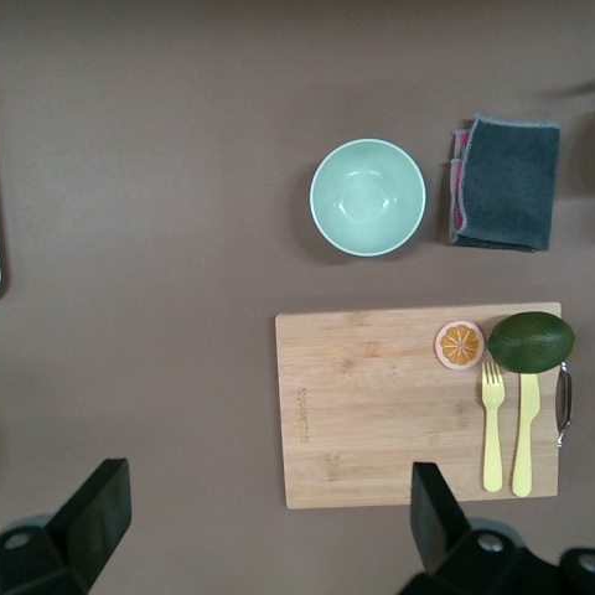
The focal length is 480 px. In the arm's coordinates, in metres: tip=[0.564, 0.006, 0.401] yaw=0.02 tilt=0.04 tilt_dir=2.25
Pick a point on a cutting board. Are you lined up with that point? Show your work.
Cutting board: at (418, 405)
Where the gripper would land: (301, 321)
Offset right in the image ≈ 0.135 m
Offset up in the image ≈ -0.103 m
Image right, in the arm's axes = (cos(yaw), sin(yaw)) = (cos(0.02), sin(0.02)) = (1.000, 0.020)
Image up, in the arm's axes = (-sin(yaw), cos(yaw)) = (-0.020, 1.000)
Move = offset right × image right + offset up × image up = 0.135 × (1.000, 0.020) + (-0.103) × (-0.020, 1.000) = (0.137, -0.100) m
Goal = tip + move = (0.564, 0.006) + (0.137, -0.100) = (0.701, -0.094) m
Length of the move = √(0.137² + (-0.100)²) = 0.170 m
Lined up (within 0.02 m)? 0.170 ≥ 0.02, so no
